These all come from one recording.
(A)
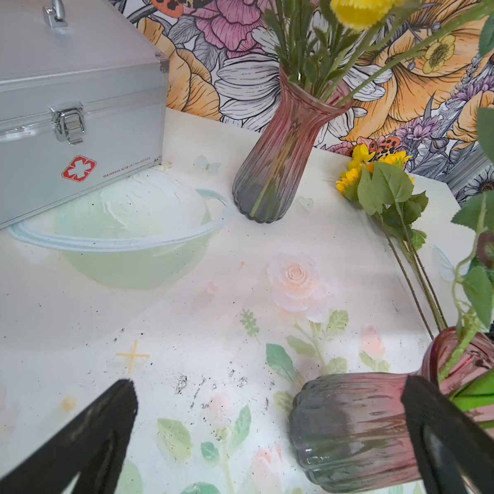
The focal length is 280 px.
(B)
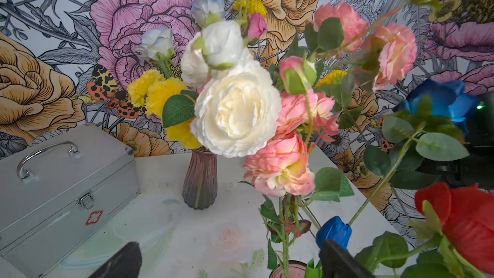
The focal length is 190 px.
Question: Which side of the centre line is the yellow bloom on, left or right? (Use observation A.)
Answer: right

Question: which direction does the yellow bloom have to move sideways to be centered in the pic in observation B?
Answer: right

